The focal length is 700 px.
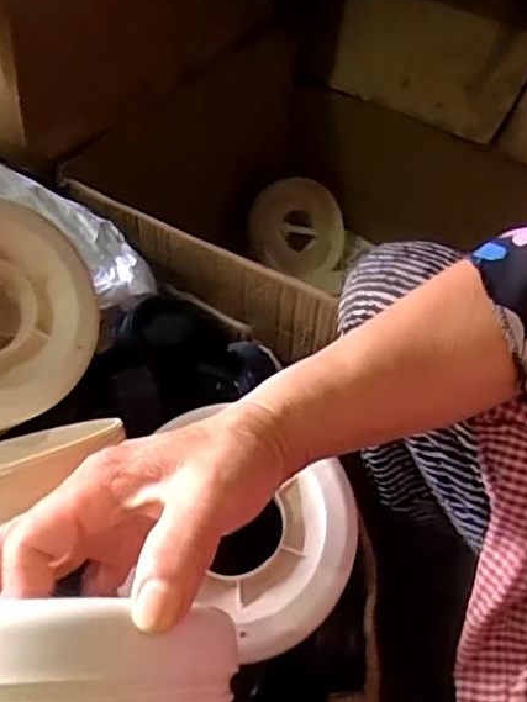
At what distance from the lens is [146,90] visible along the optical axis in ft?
2.659

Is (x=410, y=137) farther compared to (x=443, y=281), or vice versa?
(x=410, y=137)

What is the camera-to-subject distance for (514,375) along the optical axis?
0.356m

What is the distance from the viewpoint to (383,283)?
43.5cm

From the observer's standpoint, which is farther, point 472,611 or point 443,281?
point 472,611

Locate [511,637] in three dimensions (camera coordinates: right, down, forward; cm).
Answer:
(15.0, 17.2, 42.6)

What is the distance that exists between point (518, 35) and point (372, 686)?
0.814 meters

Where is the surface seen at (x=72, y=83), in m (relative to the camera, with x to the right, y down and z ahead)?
(-0.207, -0.291, 0.749)

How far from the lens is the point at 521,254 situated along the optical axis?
36.6 cm

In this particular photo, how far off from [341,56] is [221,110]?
31.1cm

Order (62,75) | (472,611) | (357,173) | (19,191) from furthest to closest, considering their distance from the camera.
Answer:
(357,173), (62,75), (19,191), (472,611)

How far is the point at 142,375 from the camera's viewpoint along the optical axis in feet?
1.709

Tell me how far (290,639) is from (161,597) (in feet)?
0.683

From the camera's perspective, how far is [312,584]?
0.434 metres

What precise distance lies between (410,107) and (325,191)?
0.181 metres

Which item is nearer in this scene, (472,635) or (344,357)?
(344,357)

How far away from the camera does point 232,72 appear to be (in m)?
0.873

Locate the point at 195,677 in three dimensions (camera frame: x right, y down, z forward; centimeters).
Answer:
(-2.4, 11.5, 25.5)

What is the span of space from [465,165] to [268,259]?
1.032 ft

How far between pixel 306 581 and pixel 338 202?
2.420 feet

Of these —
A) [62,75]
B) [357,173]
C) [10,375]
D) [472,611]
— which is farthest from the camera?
[357,173]

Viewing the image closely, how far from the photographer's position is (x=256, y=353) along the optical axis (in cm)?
56.8

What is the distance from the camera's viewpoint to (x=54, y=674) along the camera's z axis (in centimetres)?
22.7
